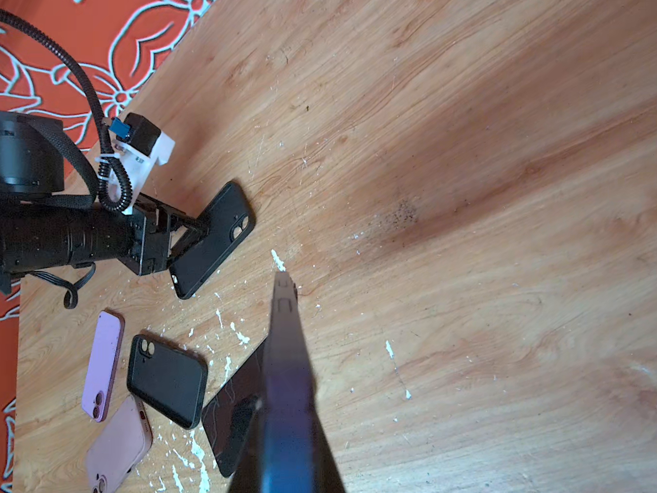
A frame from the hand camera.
### Estimate depth: pixel 392,439. (Unit: cm) Use a full sentence.
The distance between the lens and pixel 392,439 is 27.1 centimeters.

### What's the depth to pixel 316,339, in cm? Use a full sentence.
Judging by eye, pixel 316,339 is 31.5 centimeters from the camera.

### What's the camera depth reading for pixel 590,65, in cm? Use a full sentence.
Pixel 590,65 appears at a camera distance of 24.8 centimeters.

### Say how far pixel 590,65 is from pixel 53,288. (Unit: cm) Use a full sentence.
The direct distance between pixel 590,65 and pixel 53,288 works out to 85.2 centimeters.

### Find the difference in distance from the camera, pixel 53,288 versus pixel 398,385. (Unit: cm) Use a full sentence.
The range offset of pixel 53,288 beyond pixel 398,385 is 33.7 centimeters.

### depth of pixel 96,253
(Unit: cm) Use a full sentence.
The z-distance from the camera to pixel 96,253 is 30.1 centimeters.

### Does pixel 478,221 sit beyond the 13 centimeters mark from the camera?
Yes.

